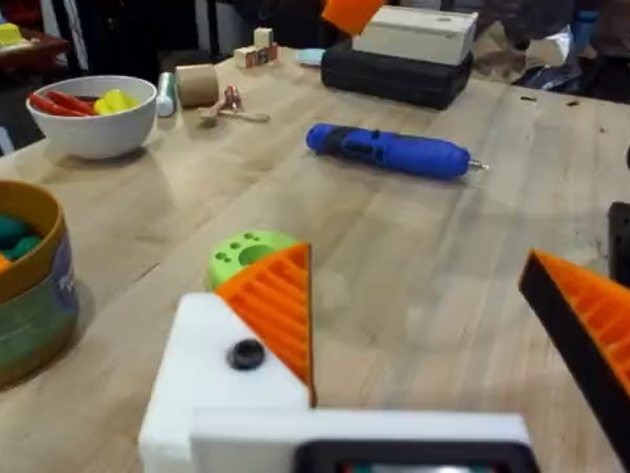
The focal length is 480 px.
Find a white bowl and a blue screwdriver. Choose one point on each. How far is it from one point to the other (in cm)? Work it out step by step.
White bowl: pixel (103, 137), depth ≈ 56.0 cm
Blue screwdriver: pixel (415, 155), depth ≈ 57.0 cm
Offset in the image plane ≈ 36.9 cm
Depth offset = 57.0 − 56.0 = 1.0 cm
Total distance = √(offset in the image plane² + depth offset²) = √(36.9² + 1.0²) = 36.9 cm
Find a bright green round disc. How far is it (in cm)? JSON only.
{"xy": [248, 245], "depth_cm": 43.7}
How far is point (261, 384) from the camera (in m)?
0.125
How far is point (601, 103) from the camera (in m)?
0.826
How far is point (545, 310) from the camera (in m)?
0.172
